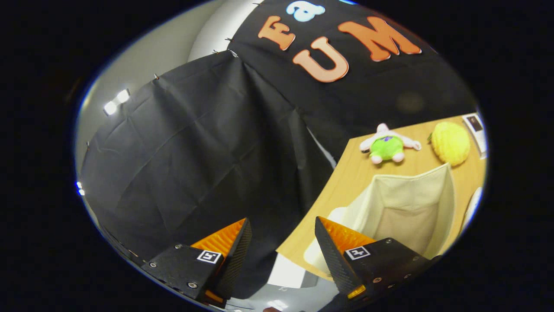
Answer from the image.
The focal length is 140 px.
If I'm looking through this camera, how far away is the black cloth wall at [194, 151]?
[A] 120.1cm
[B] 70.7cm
B
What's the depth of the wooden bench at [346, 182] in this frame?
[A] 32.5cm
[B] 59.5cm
B
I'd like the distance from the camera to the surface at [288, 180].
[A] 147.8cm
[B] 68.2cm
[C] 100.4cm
C
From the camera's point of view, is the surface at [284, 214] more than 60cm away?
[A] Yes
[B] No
A
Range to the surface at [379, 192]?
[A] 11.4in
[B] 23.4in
A
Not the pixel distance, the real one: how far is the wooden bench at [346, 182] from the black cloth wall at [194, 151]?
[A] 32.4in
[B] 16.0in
A
